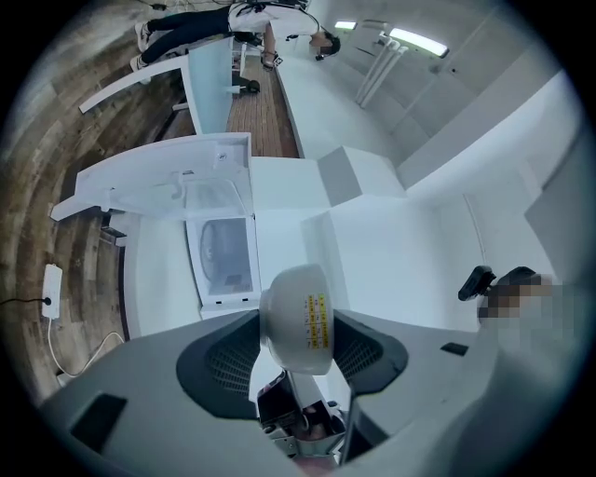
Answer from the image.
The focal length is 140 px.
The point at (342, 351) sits 8.0 cm from the camera.
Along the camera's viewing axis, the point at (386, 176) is 85.4 cm out.
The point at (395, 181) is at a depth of 87.7 cm.
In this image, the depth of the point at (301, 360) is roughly 8.5 cm.
